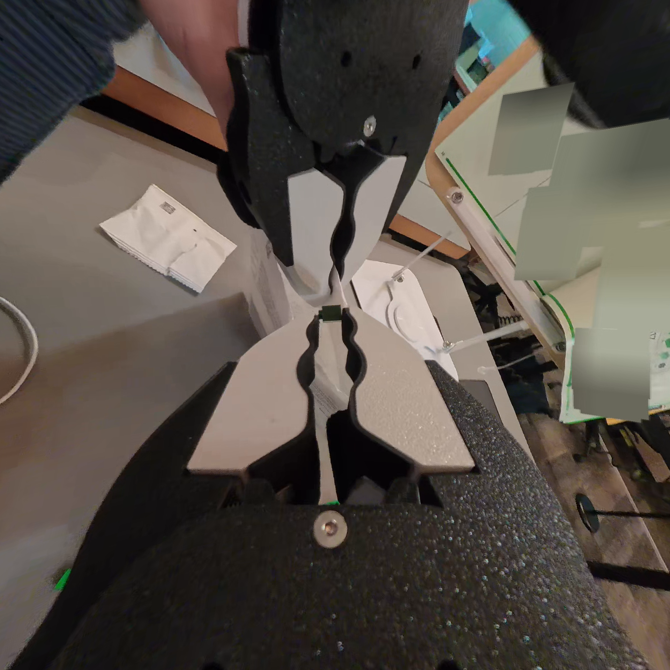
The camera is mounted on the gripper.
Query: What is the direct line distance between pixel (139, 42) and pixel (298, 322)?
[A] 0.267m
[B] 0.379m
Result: [B]
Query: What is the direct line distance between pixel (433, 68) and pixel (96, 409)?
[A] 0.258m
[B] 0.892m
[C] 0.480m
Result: [A]
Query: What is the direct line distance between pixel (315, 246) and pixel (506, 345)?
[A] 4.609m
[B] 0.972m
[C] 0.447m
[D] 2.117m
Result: [D]
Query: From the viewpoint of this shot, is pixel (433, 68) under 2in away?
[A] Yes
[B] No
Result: [B]
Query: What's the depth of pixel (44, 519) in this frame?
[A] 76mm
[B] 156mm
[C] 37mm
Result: [B]
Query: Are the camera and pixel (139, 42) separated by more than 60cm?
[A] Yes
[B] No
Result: [B]
